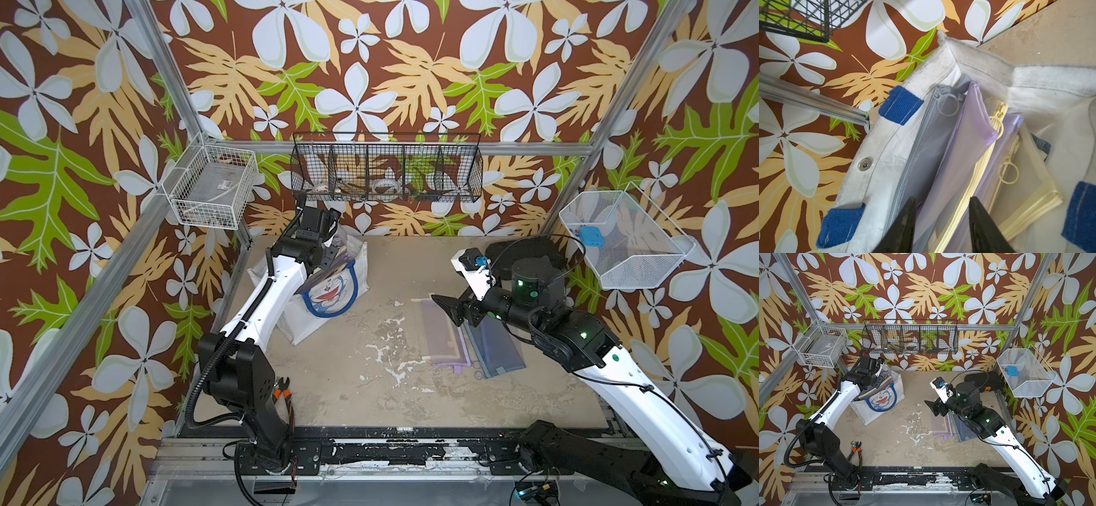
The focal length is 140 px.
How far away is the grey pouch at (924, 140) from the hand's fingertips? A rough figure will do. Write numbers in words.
nine centimetres
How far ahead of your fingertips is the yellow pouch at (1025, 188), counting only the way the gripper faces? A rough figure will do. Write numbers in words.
four centimetres
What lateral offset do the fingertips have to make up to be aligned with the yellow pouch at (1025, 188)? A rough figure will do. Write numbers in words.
right: eight centimetres
